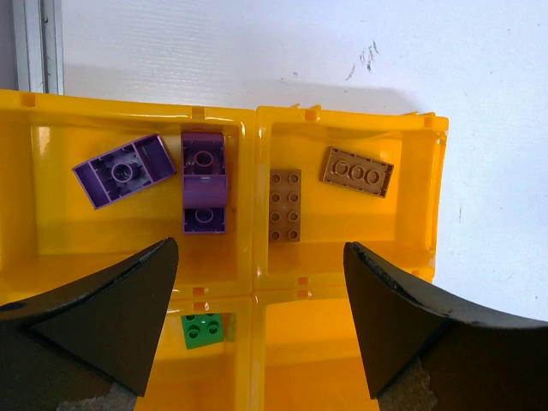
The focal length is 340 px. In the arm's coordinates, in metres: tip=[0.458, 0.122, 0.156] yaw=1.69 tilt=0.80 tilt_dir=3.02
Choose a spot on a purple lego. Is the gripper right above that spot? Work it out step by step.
Purple lego: pixel (115, 175)
Going straight down, the gripper lands at: (239, 224)
Offset right in the image ≈ -0.079 m
Offset up in the image ≈ 0.031 m
Image right, in the arm's axes = (cos(yaw), sin(yaw)) = (cos(1.69), sin(1.69)) = (-0.119, 0.993)
Image up, in the arm's axes = (-sin(yaw), cos(yaw)) = (-0.993, -0.119)
Move = offset right · image right + offset up · image up = -0.079 · (-0.119, 0.993) + 0.031 · (-0.993, -0.119) = (-0.021, -0.082) m
Goal = tip + move = (0.458, 0.122) + (-0.021, -0.082) = (0.437, 0.040) m
Distance to move = √((-0.021)² + (-0.082)²) = 0.085 m
Lined up (within 0.02 m)? 0.085 ≥ 0.02, so no
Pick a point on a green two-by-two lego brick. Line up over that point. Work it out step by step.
Green two-by-two lego brick: pixel (202, 329)
Going straight down, the gripper lands at: (239, 224)
Offset right in the image ≈ -0.024 m
Offset up in the image ≈ -0.096 m
Image right, in the arm's axes = (cos(yaw), sin(yaw)) = (cos(1.69), sin(1.69)) = (-0.119, 0.993)
Image up, in the arm's axes = (-sin(yaw), cos(yaw)) = (-0.993, -0.119)
Move = offset right · image right + offset up · image up = -0.024 · (-0.119, 0.993) + (-0.096) · (-0.993, -0.119) = (0.098, -0.012) m
Goal = tip + move = (0.458, 0.122) + (0.098, -0.012) = (0.556, 0.110) m
Distance to move = √(0.098² + (-0.012)²) = 0.099 m
Already lined up (within 0.02 m)? 0.099 ≥ 0.02, so no
